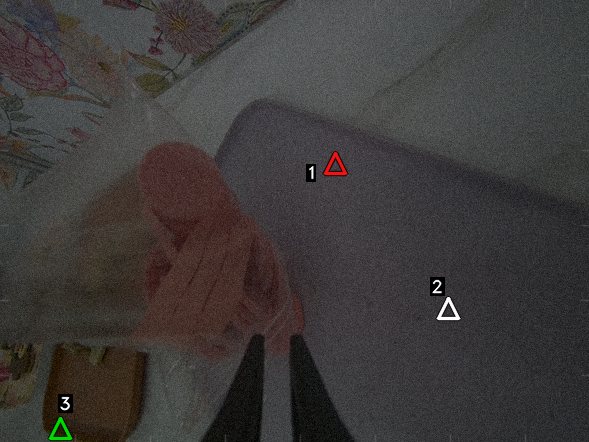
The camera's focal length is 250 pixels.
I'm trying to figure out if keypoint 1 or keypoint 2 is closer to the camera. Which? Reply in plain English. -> Keypoint 2, I think.
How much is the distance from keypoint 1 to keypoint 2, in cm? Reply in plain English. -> 10.8 centimetres
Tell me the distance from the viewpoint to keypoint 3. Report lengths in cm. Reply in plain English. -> I'd say 29.7 centimetres.
